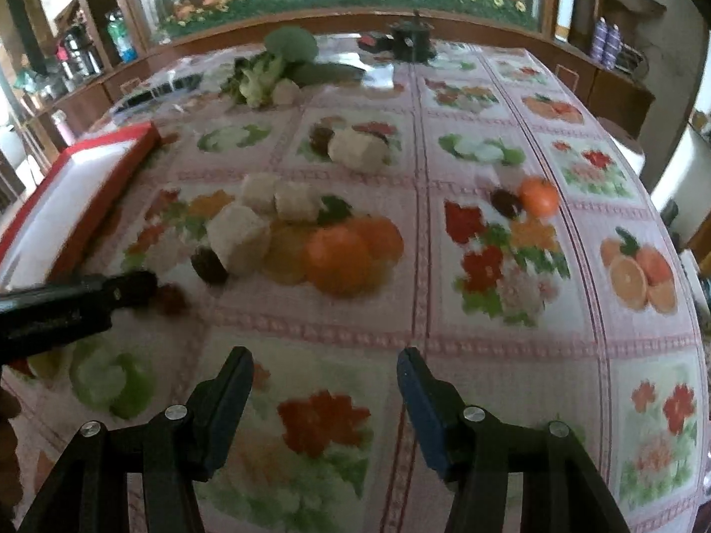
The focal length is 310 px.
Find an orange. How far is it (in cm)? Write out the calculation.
Pixel: (339, 259)
Edges: (336, 295), (340, 225)
Apparent size = √((340 - 336)² + (295 - 225)²) = 70 px
Actual size ≈ 3.7 cm
Distance = focal length × actual size / apparent size = 310 × 3.7 / 70 = 16.4 cm
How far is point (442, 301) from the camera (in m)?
0.16
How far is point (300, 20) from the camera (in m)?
0.87
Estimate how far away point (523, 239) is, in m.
0.17
